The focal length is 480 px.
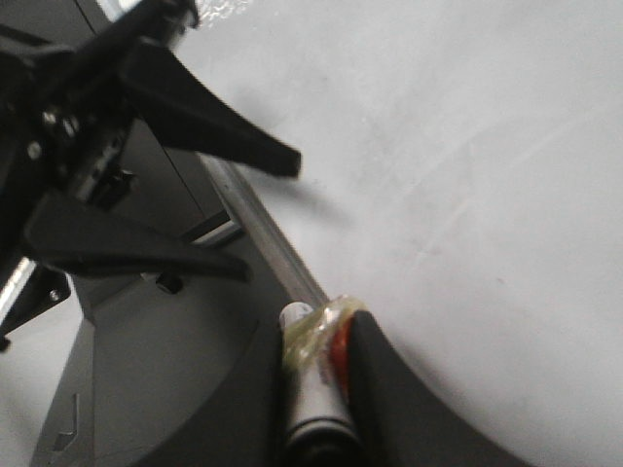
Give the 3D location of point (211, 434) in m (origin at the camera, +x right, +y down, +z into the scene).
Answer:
(-0.015, 0.030, 0.068)

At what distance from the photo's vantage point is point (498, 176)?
0.640 feet

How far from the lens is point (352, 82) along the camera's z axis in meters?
0.252

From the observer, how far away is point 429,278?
8.31 inches

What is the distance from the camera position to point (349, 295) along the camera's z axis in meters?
0.239

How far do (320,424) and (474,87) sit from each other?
170mm

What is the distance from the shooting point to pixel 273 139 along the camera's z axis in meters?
0.185

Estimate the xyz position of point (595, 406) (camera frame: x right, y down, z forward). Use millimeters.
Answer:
(98, 64, 168)

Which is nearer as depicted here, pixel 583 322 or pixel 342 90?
pixel 583 322

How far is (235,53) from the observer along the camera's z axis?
0.332 meters

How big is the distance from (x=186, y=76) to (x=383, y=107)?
9.7cm

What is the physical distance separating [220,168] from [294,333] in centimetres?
23.6

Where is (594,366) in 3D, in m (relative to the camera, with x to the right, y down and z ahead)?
(0.098, 0.050, 0.169)

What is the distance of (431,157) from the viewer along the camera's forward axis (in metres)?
0.216

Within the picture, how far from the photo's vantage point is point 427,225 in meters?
0.214

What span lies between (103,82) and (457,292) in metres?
0.165

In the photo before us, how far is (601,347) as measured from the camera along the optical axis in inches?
6.59

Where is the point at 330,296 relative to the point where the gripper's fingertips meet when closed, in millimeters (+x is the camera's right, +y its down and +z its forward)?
(7, 6, 129)

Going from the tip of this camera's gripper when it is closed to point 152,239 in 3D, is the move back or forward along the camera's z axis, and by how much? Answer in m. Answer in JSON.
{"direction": "forward", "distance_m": 0.056}

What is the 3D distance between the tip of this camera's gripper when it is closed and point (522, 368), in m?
0.105

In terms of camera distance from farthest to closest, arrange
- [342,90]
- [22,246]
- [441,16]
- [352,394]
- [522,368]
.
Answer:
[342,90], [441,16], [522,368], [22,246], [352,394]

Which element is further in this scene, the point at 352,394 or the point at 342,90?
the point at 342,90

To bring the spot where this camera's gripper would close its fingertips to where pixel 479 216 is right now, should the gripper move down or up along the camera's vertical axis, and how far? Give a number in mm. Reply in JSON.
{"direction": "up", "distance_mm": 35}

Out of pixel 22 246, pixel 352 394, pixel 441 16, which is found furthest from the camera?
pixel 441 16

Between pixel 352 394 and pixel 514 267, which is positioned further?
pixel 514 267

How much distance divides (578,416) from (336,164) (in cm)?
15.4

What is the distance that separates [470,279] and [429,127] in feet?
0.233
